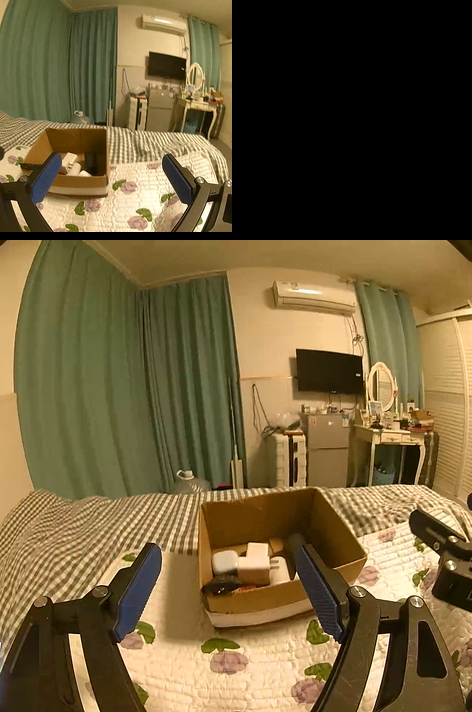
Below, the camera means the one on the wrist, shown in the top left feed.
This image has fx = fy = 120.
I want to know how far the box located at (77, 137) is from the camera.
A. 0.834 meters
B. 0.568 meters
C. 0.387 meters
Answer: C
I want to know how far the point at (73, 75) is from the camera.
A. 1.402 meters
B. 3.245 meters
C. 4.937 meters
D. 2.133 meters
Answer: D
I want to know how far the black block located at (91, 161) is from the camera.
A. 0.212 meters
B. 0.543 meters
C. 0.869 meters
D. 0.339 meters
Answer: D
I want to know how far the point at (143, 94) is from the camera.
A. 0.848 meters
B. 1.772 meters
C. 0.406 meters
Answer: B
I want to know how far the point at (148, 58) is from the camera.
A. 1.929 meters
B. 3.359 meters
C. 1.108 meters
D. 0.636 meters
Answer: A
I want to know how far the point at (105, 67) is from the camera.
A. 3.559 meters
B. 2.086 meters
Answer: B
